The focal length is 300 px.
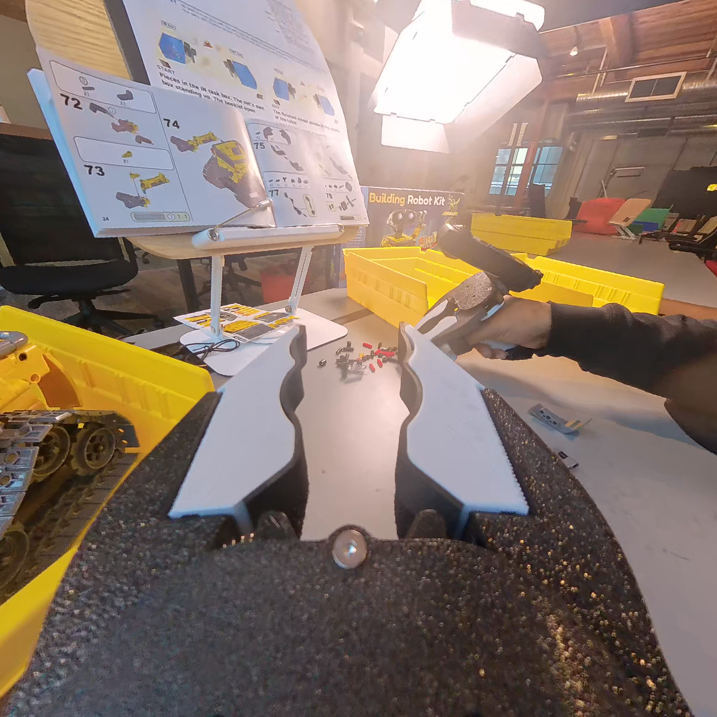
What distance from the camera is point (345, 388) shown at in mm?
374

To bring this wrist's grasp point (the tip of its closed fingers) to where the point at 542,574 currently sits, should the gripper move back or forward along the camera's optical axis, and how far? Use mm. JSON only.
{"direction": "back", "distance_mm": 100}

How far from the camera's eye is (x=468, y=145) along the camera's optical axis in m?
0.700

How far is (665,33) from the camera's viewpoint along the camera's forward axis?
401.4 cm

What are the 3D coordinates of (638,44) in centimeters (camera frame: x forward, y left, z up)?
(426.2, -397.1, 444.2)

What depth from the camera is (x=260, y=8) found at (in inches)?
15.63

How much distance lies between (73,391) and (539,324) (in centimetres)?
44.4

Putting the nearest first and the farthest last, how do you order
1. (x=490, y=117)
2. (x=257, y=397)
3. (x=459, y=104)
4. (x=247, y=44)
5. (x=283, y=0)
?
(x=257, y=397)
(x=247, y=44)
(x=283, y=0)
(x=490, y=117)
(x=459, y=104)

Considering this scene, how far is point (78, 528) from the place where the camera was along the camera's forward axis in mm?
201

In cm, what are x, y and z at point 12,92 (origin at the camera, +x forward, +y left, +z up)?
(240.6, 276.7, 213.1)

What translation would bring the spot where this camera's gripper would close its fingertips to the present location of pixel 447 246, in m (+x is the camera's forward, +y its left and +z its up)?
(0.175, -0.097, 0.108)

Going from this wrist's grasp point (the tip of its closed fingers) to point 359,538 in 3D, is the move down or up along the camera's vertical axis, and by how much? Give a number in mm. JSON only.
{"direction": "down", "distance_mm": 47}

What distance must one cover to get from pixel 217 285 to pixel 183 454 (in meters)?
0.369

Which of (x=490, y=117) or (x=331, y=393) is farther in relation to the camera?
(x=490, y=117)

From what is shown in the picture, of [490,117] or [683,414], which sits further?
[490,117]

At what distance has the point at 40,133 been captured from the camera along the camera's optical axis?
1296mm

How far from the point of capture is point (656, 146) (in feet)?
15.354

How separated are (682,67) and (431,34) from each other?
22.849ft

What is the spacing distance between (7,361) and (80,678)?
0.229 metres

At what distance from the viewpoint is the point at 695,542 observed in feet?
0.739

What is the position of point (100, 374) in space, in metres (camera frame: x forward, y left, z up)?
(0.247, 0.212, -0.013)

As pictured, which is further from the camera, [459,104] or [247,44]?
[459,104]

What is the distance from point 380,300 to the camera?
1.858 feet

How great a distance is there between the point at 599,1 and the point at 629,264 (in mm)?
3348

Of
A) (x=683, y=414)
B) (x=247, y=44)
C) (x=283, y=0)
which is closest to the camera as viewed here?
(x=683, y=414)

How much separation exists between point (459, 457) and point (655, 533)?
0.911ft

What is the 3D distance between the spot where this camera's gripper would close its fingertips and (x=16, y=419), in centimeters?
21.1
